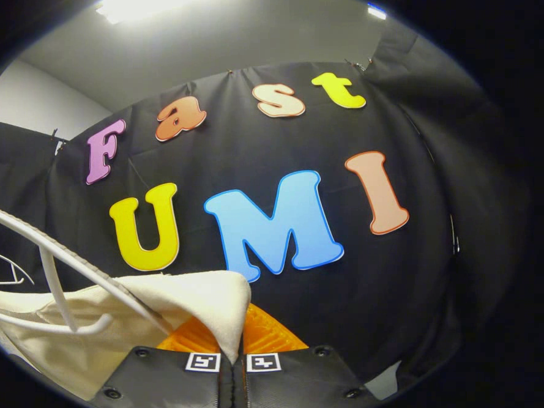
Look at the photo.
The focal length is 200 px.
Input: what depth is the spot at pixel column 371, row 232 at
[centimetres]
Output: 55.2 cm
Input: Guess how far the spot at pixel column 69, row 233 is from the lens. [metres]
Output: 0.514 m
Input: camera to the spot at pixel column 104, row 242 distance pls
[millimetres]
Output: 529 mm
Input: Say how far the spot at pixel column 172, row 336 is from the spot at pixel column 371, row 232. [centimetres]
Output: 60.1 cm
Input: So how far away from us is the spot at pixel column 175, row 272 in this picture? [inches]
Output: 20.1 in
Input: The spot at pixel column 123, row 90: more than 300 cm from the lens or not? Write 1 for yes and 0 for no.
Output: 0
